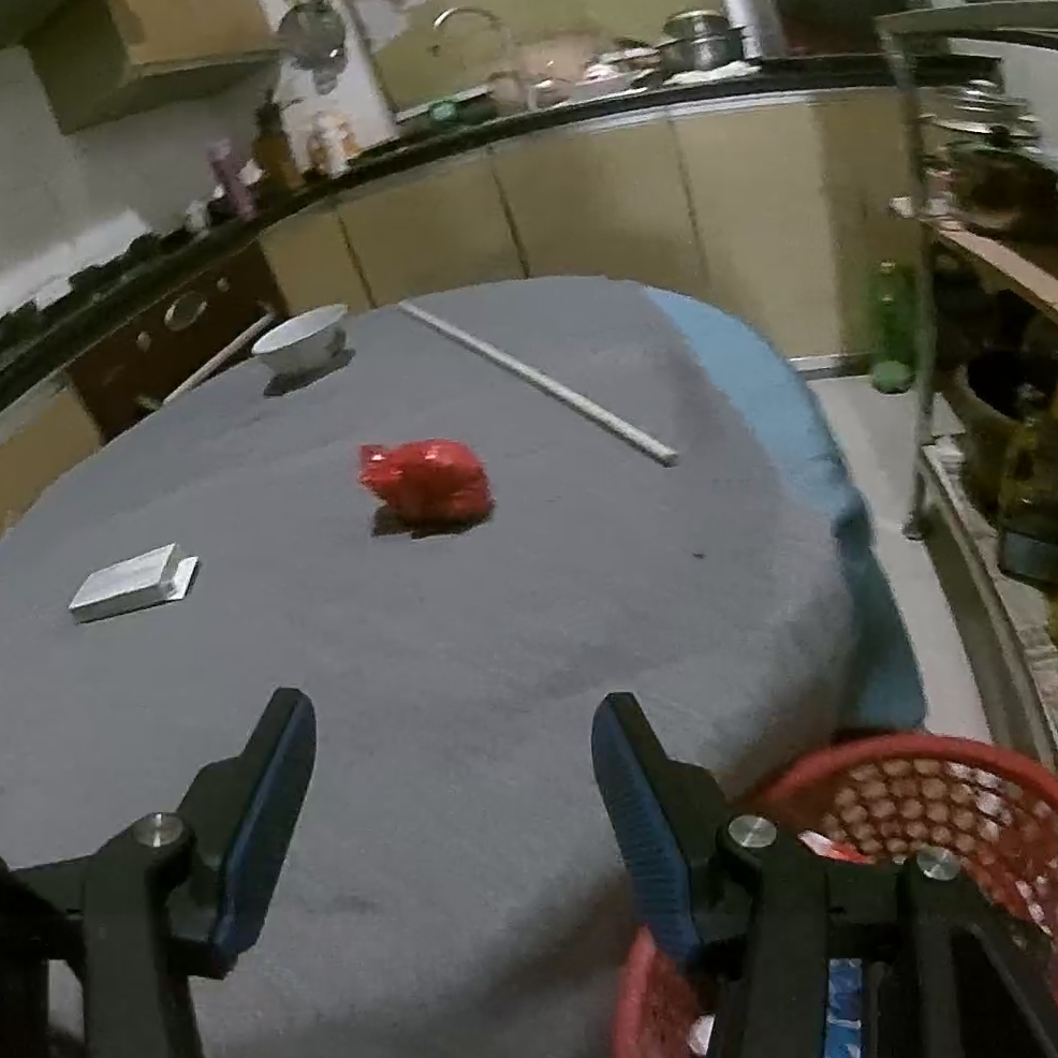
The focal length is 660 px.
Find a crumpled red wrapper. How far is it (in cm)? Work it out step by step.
Location: (428, 478)
Edges: (369, 492), (489, 481)
Apparent span = √((489 − 369)² + (492 − 481)²) = 121 px
Physical span ≈ 7.7 cm
Distance from the camera = focal length × physical span / apparent span = 660 × 7.7 / 121 = 42.0 cm
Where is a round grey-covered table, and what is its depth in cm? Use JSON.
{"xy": [437, 794], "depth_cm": 25.5}
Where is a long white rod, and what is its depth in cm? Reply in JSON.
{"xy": [539, 381], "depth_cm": 51.8}
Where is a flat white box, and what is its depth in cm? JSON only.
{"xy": [133, 582], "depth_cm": 45.6}
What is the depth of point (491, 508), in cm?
40.6
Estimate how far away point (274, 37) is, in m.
1.676
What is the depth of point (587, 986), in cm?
20.3
